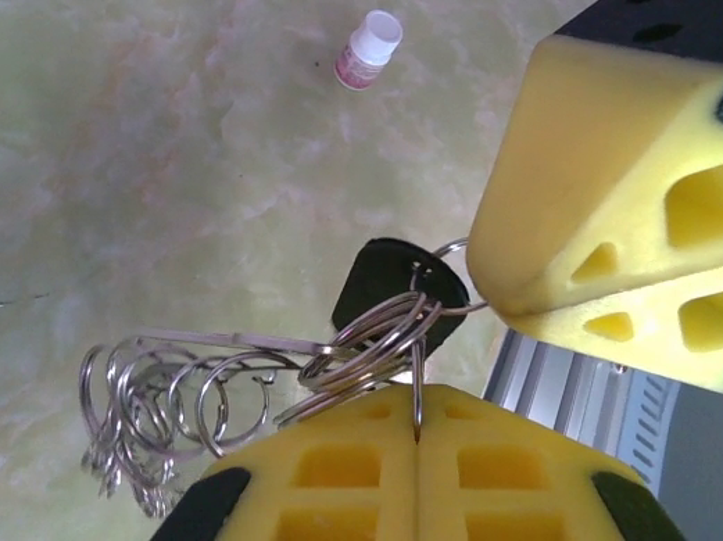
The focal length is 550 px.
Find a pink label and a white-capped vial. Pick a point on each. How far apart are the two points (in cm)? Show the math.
Pink label: at (357, 75), depth: about 35.7 cm
White-capped vial: at (372, 45), depth: about 33.3 cm
Gap in the image plane: about 1.7 cm
Depth gap = 35.7 - 33.3 = 2.4 cm
Distance = sqrt(gap in the image plane^2 + depth gap^2) = sqrt(1.7^2 + 2.4^2) = 2.9 cm
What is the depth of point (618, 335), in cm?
7.3
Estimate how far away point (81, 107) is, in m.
0.278
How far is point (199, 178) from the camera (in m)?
0.293
